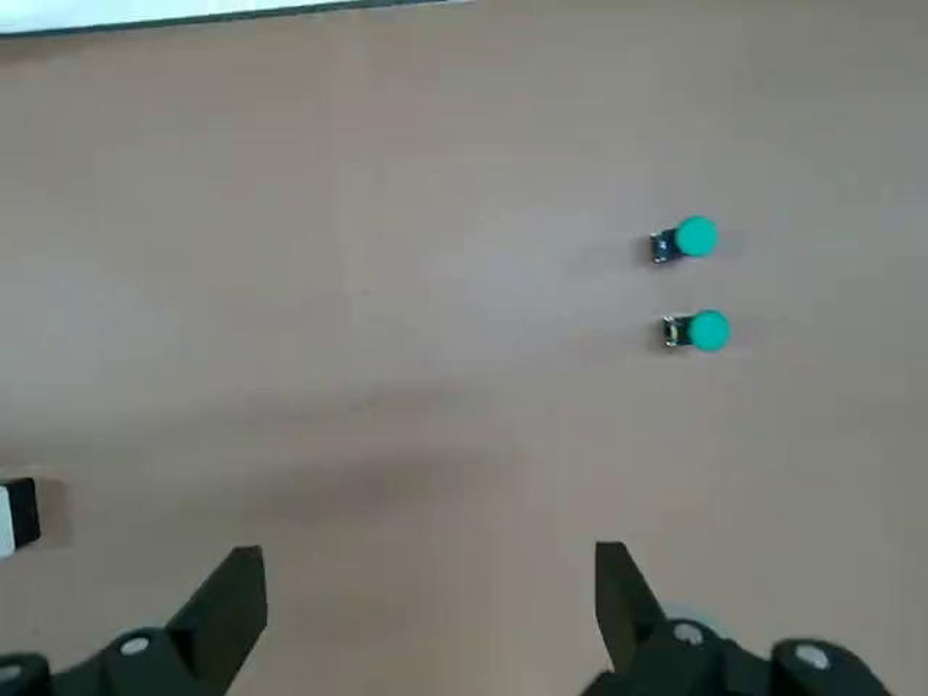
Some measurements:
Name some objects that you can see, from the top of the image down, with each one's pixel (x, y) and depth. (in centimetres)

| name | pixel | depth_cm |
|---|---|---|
| teal push button | [699, 235] | 51.7 |
| teal push button | [709, 331] | 52.4 |

